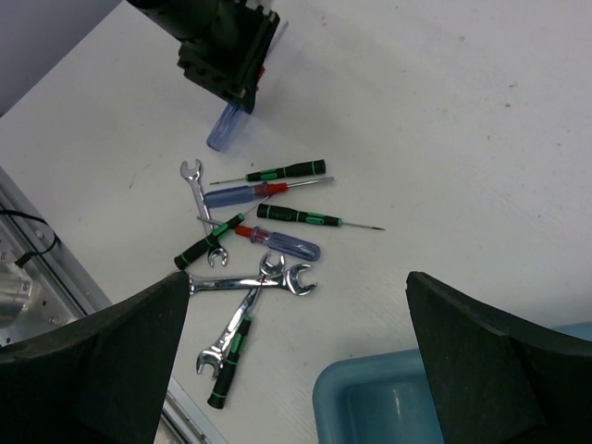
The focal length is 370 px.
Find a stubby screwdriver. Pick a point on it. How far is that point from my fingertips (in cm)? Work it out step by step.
Where the fingertips would meet: at (295, 281), depth: about 14.9 cm
Stubby screwdriver: at (239, 194), depth: about 43.3 cm
Ahead = object depth - fingertip depth = 43.3 - 14.9 = 28.4 cm
Right of the fingertips: about -7.1 cm
Down from the fingertips: about -5.9 cm
Straight-line distance = sqrt(ahead^2 + right^2 + down^2) = sqrt(28.4^2 + (-7.1)^2 + (-5.9)^2) = 29.9 cm
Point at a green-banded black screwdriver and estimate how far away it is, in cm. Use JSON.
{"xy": [265, 212], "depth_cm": 42.2}
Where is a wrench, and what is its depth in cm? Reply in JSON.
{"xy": [191, 175], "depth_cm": 46.3}
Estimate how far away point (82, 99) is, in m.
0.53
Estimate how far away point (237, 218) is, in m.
0.42
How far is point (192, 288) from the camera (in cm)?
42.0
